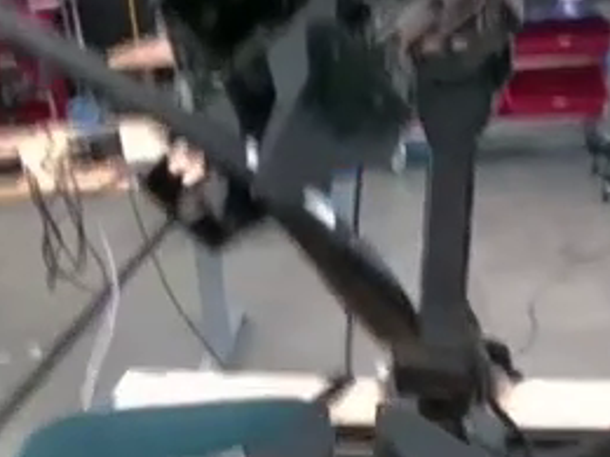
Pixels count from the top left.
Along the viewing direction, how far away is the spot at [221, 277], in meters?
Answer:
2.628 m.
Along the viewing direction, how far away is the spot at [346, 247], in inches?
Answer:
11.5 in.
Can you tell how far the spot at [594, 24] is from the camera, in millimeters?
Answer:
About 4263 mm from the camera.
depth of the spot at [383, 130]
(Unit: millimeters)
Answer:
299 mm or so.
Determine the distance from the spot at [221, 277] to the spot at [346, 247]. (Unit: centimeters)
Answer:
Roughly 236.2 cm.
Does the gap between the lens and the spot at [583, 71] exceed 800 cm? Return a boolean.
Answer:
false
